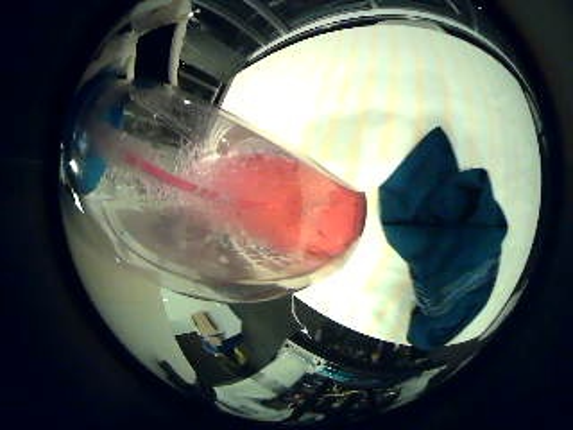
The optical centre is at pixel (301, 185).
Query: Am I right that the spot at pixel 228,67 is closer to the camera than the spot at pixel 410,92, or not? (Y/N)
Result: N.
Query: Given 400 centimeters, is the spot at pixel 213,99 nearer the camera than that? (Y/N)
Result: Y.
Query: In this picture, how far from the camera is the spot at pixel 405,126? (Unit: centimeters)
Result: 24.0 centimeters.
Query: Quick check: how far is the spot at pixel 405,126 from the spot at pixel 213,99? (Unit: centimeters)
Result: 328.3 centimeters.
